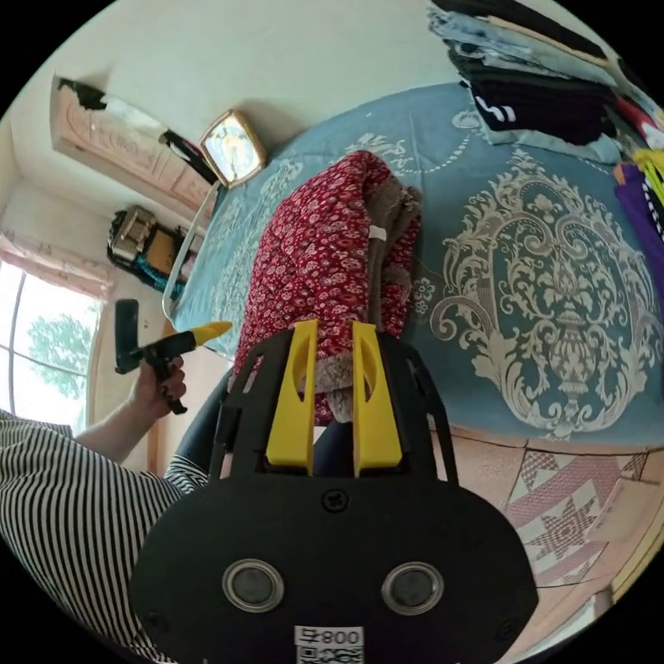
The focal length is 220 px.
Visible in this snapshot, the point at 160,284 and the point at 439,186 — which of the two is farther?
the point at 160,284

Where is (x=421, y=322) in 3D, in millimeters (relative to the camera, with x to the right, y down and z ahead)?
(146, -16, 345)

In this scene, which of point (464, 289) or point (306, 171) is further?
point (306, 171)

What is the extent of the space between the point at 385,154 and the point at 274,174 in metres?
0.615

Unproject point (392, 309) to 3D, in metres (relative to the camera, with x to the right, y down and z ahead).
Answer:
(0.094, -0.036, 0.334)

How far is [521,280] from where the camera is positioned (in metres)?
0.263

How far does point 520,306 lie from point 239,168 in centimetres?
150.1

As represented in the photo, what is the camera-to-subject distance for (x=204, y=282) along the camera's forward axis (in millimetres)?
977

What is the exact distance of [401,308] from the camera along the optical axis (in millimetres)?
340

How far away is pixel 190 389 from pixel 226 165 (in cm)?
229.4

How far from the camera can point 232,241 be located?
910 millimetres

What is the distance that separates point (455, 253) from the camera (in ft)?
1.119

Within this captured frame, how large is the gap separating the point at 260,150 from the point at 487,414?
1407mm

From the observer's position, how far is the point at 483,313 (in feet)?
0.955

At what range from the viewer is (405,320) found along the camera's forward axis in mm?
359

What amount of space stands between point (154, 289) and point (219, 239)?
104.64 inches

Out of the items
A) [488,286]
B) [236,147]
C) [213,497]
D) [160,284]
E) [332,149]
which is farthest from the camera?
[160,284]

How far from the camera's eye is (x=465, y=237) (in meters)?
0.334

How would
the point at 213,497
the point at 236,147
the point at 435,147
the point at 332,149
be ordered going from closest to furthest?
the point at 213,497, the point at 435,147, the point at 332,149, the point at 236,147

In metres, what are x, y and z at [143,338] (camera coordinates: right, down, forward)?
(-2.895, 0.099, 2.677)

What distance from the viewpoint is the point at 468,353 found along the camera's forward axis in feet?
0.949

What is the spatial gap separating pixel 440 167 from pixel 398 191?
0.809ft

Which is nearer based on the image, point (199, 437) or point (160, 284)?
point (199, 437)
